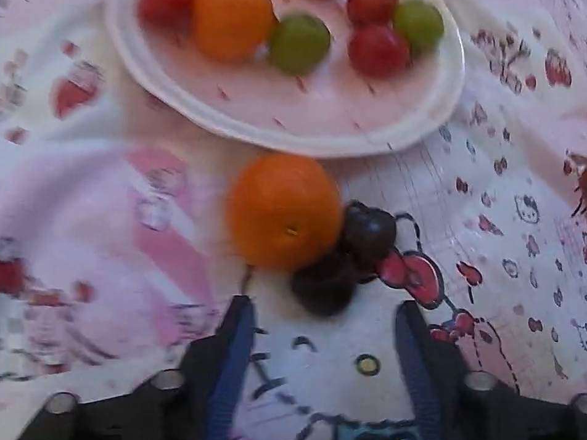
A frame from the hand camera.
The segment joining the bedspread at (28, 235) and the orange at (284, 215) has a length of 9.9 centimetres.
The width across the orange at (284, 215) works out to 4.1 centimetres.
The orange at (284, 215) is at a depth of 12.4 centimetres.
